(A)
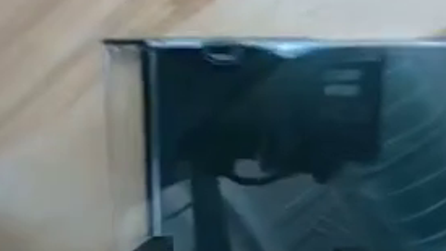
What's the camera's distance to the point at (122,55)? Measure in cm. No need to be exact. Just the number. 17
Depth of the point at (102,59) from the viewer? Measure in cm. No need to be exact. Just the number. 17
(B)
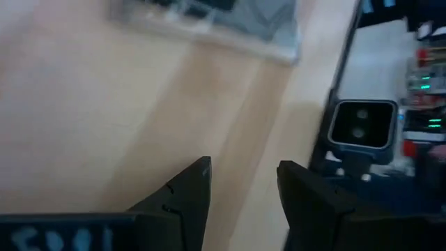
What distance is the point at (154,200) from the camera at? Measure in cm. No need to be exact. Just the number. 6
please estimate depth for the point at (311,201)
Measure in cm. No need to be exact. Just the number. 7
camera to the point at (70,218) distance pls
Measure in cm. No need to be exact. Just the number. 3
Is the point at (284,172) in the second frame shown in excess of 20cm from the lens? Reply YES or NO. NO
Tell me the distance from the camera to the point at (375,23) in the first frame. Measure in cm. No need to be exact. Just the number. 18
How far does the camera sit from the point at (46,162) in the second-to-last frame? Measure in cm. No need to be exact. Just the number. 18
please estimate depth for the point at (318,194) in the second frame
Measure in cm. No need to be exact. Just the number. 7
